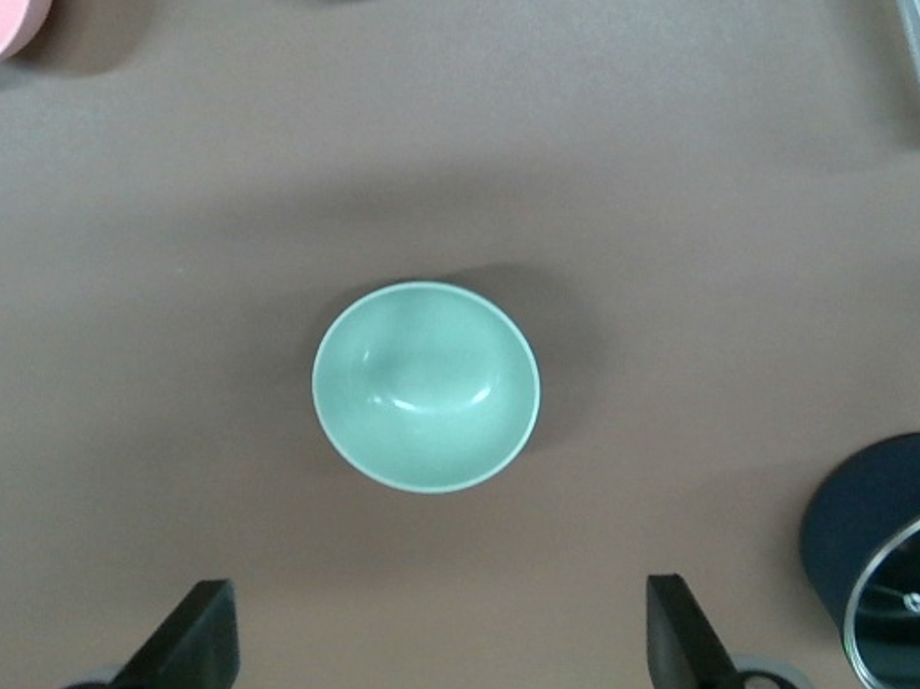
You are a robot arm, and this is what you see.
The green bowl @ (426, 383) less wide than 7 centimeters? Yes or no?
no
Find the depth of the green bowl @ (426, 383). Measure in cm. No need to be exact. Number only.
47
